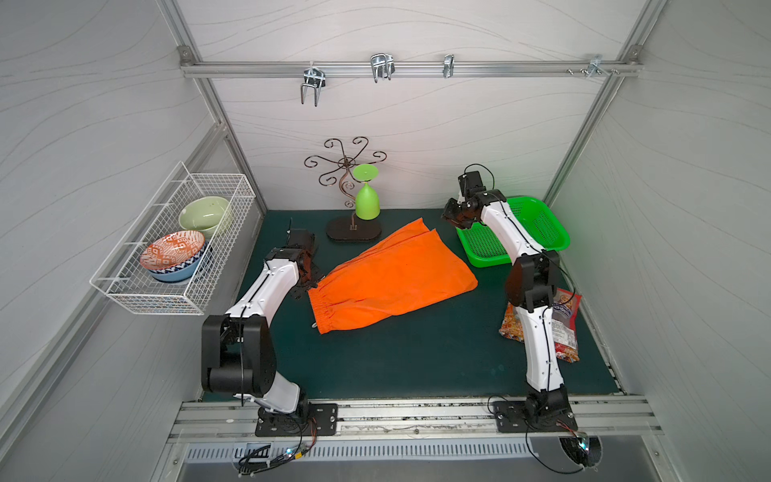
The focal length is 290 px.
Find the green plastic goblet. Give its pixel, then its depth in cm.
(368, 207), 94.0 cm
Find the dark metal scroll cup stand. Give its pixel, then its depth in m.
(353, 228), 1.150 m
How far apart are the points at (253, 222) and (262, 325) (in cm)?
87.5
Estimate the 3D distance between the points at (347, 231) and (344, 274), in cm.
23.1
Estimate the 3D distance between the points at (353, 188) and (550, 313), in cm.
68.3
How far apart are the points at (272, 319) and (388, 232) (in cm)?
66.9
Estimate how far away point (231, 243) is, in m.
0.709
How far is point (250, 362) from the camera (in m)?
0.443
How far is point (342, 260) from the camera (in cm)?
106.7
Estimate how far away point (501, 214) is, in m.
0.713
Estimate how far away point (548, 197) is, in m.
1.198
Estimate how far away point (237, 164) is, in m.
1.044
